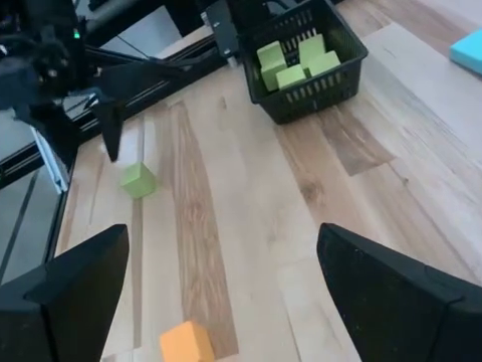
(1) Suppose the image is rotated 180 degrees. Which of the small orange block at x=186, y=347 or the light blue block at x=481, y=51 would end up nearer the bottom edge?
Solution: the light blue block
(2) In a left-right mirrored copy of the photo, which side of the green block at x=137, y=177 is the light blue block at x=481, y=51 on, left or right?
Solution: left
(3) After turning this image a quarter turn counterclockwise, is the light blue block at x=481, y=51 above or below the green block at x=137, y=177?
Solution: above
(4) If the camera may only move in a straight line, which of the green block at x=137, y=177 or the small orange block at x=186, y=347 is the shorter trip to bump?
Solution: the small orange block
